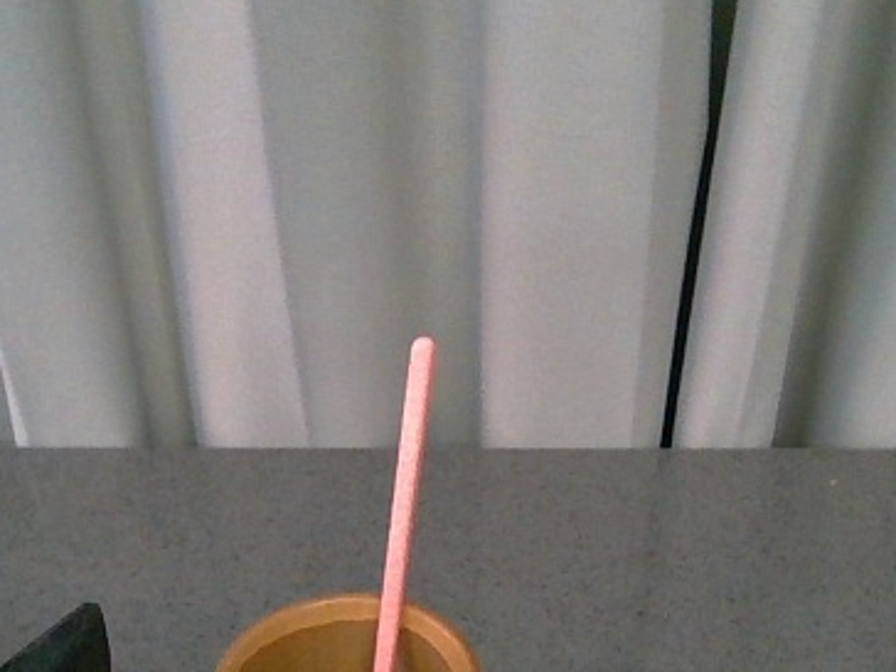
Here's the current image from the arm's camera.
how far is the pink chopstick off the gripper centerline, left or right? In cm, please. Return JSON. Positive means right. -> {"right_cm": -0.6}
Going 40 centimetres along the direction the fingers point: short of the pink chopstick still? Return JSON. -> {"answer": false}
